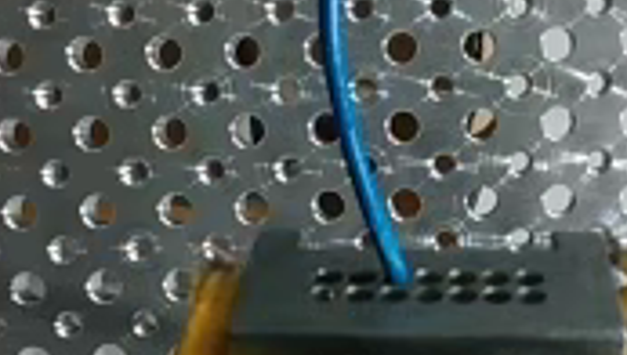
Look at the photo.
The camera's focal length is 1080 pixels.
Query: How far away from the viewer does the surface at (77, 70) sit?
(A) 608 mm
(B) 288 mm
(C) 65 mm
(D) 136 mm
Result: (B) 288 mm
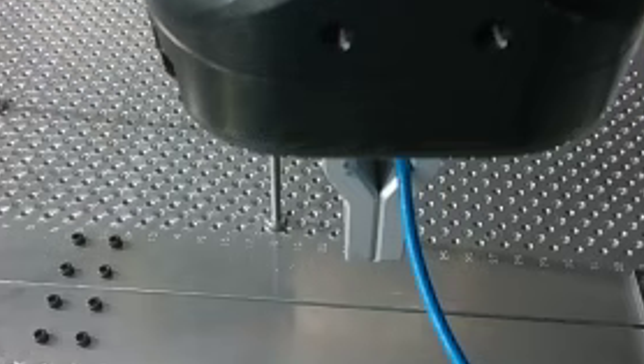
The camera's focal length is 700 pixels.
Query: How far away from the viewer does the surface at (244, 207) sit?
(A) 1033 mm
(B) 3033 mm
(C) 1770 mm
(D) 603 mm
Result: (D) 603 mm
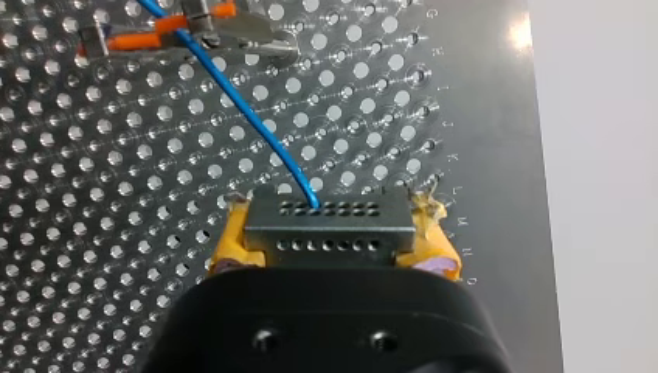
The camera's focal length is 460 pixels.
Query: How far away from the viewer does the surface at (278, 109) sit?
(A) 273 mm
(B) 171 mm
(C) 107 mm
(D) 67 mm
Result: (A) 273 mm
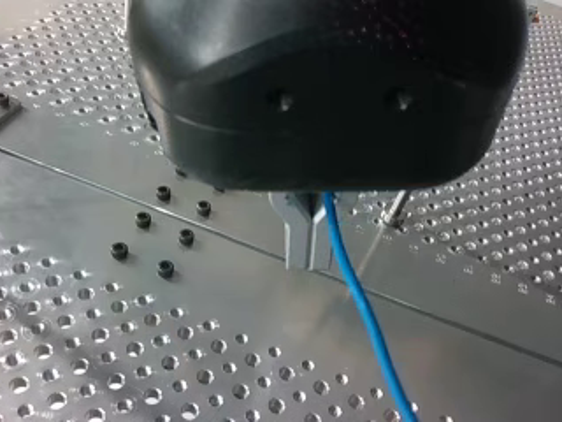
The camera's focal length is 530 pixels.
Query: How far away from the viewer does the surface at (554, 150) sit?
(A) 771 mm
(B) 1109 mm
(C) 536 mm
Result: (C) 536 mm
